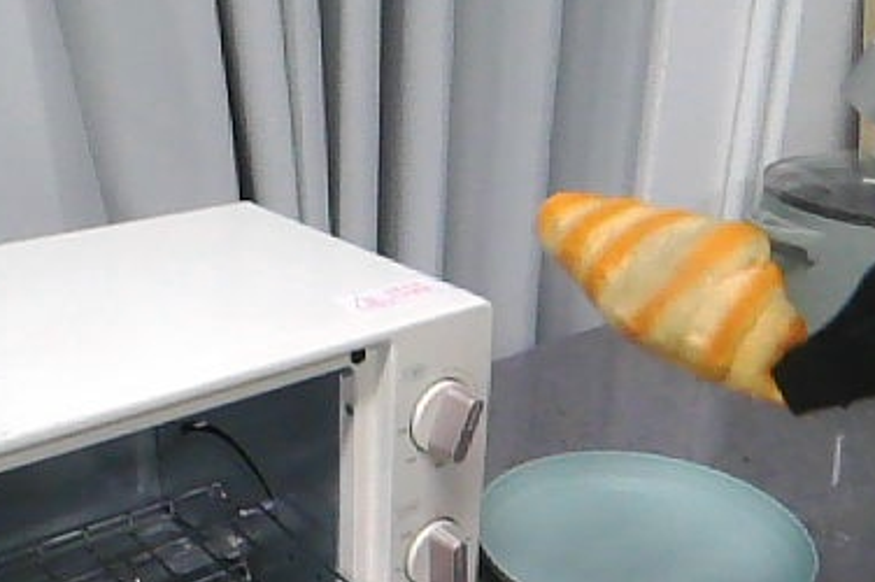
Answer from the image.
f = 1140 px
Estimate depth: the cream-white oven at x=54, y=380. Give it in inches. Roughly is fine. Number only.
17
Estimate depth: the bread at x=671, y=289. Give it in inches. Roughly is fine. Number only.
18
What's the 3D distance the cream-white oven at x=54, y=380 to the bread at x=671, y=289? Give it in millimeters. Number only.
245
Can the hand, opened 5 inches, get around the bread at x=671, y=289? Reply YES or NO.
YES
